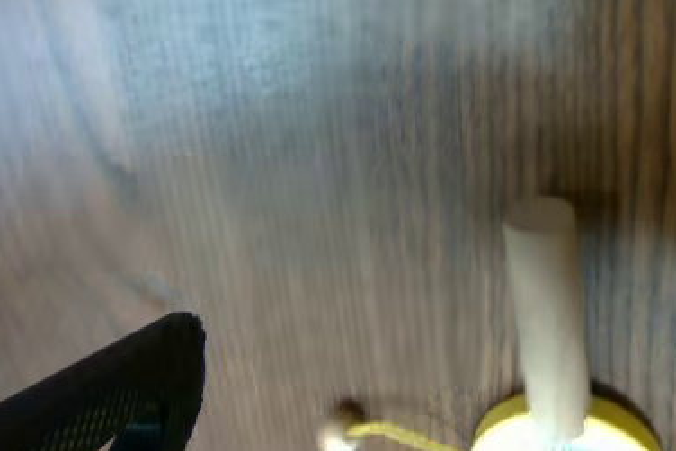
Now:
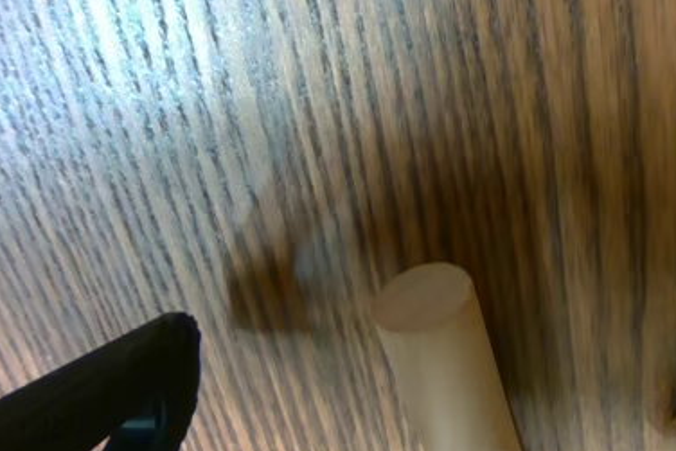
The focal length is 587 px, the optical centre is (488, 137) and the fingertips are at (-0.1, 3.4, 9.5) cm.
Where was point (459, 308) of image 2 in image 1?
[565, 226]
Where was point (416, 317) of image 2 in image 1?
[537, 225]
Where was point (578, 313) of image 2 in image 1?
[640, 251]
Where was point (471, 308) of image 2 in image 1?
[573, 226]
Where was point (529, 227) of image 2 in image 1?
[615, 181]
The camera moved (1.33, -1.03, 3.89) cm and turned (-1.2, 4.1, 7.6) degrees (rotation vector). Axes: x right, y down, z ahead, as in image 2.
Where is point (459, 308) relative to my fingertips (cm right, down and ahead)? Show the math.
In image 1: (565, 226)
Lens distortion: small
With the camera's turn undone = (565, 226) rotated by (1.2, -4.1, -7.6) degrees = (533, 205)
Shift in y = 205 − 308 = -103 px
Pixels from centre = 205 − 137 = 68 px
Depth = (focal length × move down − pixels from centre × move ahead) ÷ shift = (587 × (-1.03) − 68 × 3.89) ÷ (-103) = (-604.61 − 264.52) ÷ (-103) = -869.13 ÷ (-103) = 8.4 cm
Right of the camera = (x − centre x) × depth ÷ focal length = (459 − 488) × 8.4 ÷ 587 = -0.4 cm
Down from the camera = (y − centre y) × depth ÷ focal length = (308 − 137) × 8.4 ÷ 587 = 2.4 cm
From the fingertips = (right, down, depth) − fingertips = (-0.4, 2.4, 8.4) − (-0.1, 3.4, 9.5) = (-0.3, -1.0, -1.1) cm
Is that point where the fingertips would close? maybe
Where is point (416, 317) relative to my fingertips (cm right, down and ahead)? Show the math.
In image 1: (537, 225)
Lens distortion: small
With the camera's turn undone = (537, 225) rotated by (1.2, -4.1, -7.6) degrees = (505, 208)
Shift in y = 208 − 317 = -109 px
Pixels from centre = 208 − 137 = 71 px
Depth = (focal length × move down − pixels from centre × move ahead) ÷ shift = (587 × (-1.03) − 71 × 3.89) ÷ (-109) = (-604.61 − 276.19) ÷ (-109) = -880.8 ÷ (-109) = 8.1 cm
Right of the camera = (x − centre x) × depth ÷ focal length = (416 − 488) × 8.1 ÷ 587 = -1.0 cm
Down from the camera = (y − centre y) × depth ÷ focal length = (317 − 137) × 8.1 ÷ 587 = 2.5 cm
From the fingertips = (right, down, depth) − fingertips = (-1.0, 2.5, 8.1) − (-0.1, 3.4, 9.5) = (-0.9, -0.9, -1.4) cm
Is that point where the fingertips would close? maybe
